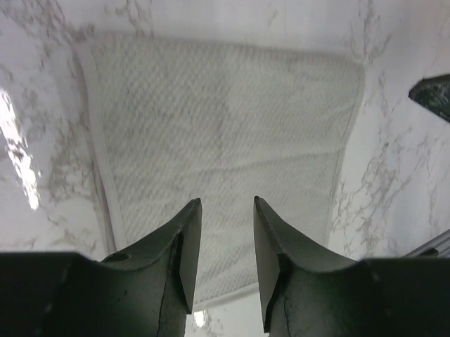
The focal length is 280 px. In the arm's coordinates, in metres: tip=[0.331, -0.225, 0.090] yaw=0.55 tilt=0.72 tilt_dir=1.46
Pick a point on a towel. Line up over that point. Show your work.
Towel: at (222, 124)
Going straight down, the gripper lands at: (178, 163)
Gap right in the picture ≈ 0.039 m
Gap up in the picture ≈ 0.027 m
Picture right, in the arm's axes = (cos(yaw), sin(yaw)) = (cos(0.55), sin(0.55)) = (0.853, 0.523)
Picture up, in the arm's axes = (-sin(yaw), cos(yaw)) = (-0.523, 0.853)
Move = gap right × picture right + gap up × picture up = 0.039 × (0.853, 0.523) + 0.027 × (-0.523, 0.853) = (0.019, 0.043) m
Target = tip + move = (0.331, -0.225) + (0.019, 0.043) = (0.350, -0.182) m
Length of the move = √(0.019² + 0.043²) = 0.047 m
Lined up to begin with (within 0.02 m)? 0.047 ≥ 0.02, so no
